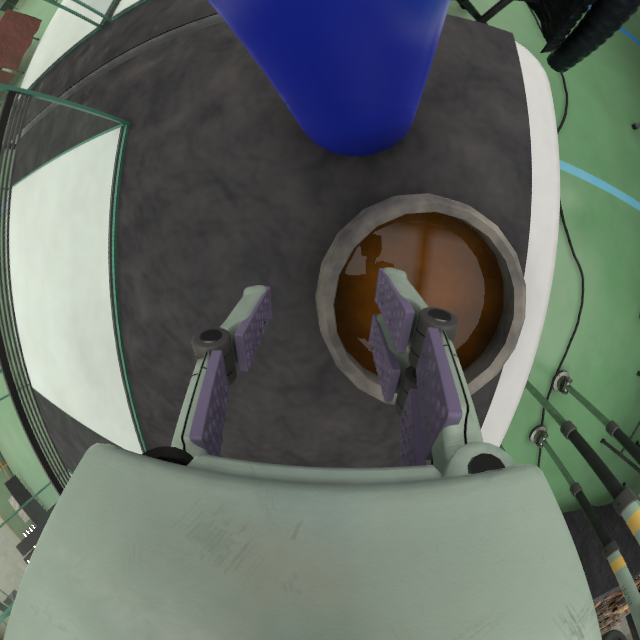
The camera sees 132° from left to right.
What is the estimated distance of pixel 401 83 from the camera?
0.261 ft

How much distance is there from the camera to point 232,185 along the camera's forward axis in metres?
0.184

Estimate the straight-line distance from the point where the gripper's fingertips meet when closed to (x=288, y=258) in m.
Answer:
0.078

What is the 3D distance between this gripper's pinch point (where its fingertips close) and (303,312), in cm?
7.0

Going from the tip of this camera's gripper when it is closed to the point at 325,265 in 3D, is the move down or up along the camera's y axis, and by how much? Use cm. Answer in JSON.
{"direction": "up", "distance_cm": 3.0}

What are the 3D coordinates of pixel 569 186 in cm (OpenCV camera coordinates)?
(94.9, -50.8, 66.7)

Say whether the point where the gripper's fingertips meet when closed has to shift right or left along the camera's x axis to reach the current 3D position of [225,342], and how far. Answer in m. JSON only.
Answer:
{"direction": "left", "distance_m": 0.034}

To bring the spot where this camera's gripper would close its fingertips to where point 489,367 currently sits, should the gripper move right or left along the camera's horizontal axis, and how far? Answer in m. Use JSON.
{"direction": "right", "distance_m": 0.103}

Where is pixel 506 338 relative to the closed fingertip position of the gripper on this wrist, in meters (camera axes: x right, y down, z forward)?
(0.111, 0.011, 0.011)

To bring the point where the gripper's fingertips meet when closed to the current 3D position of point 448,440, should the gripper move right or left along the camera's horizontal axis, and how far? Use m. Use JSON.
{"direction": "right", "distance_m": 0.026}

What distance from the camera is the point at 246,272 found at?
0.200 meters

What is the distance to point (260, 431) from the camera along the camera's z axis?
0.773ft

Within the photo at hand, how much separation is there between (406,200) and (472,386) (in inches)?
4.55

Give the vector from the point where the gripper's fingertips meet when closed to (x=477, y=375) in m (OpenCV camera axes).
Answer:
(0.096, 0.034, 0.021)

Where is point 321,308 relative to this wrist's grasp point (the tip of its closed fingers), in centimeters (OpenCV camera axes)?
(0.0, -0.7, 2.5)

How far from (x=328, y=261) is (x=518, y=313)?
116 mm

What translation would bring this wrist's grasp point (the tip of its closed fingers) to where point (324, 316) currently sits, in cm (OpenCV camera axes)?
(0.2, -0.2, 2.4)

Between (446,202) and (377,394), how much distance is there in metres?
0.116

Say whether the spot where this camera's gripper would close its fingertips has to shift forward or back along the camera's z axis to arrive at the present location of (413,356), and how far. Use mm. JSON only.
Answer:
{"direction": "back", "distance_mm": 36}

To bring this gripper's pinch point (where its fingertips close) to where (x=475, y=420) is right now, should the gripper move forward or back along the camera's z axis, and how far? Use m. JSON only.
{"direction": "back", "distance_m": 0.076}
